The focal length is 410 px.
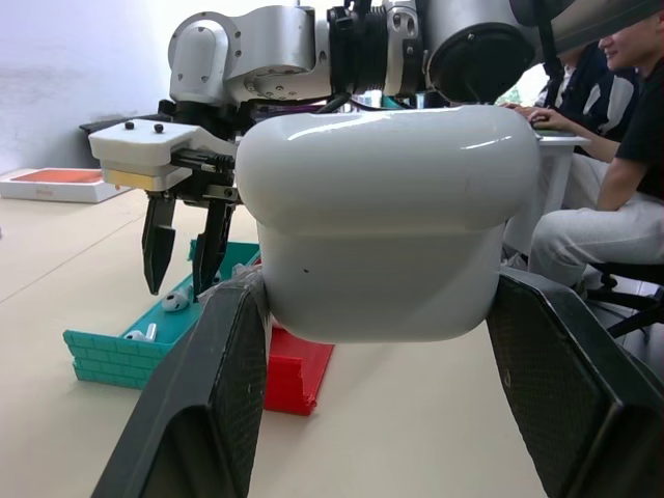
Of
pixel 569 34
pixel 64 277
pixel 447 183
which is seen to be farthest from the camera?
pixel 64 277

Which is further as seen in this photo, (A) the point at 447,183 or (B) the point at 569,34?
(B) the point at 569,34

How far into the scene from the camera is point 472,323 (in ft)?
0.293

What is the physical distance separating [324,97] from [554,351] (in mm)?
276

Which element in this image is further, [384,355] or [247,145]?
[384,355]

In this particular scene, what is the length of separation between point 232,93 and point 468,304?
0.261 metres

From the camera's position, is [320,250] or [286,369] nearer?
[320,250]

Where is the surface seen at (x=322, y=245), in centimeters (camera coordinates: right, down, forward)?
(-0.1, -0.1, 8.2)

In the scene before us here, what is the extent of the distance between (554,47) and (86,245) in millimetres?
500

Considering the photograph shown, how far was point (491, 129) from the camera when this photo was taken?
0.229ft

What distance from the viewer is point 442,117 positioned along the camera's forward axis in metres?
0.072

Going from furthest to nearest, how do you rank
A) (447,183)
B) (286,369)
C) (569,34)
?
(569,34) > (286,369) > (447,183)

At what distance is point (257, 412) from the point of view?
0.081 m

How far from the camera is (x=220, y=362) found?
0.062 m

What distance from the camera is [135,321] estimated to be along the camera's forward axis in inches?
12.61

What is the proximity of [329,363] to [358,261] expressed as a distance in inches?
7.87

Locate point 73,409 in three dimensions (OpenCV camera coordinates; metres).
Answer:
(-0.148, 0.091, 0.238)

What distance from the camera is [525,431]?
7.9 centimetres

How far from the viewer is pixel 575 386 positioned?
2.43 inches

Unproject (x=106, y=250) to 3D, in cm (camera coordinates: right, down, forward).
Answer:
(-25.0, -0.3, 46.1)

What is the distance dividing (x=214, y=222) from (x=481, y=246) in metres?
0.242

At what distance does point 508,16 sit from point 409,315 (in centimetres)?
25.5

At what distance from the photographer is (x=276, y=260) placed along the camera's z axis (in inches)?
3.41
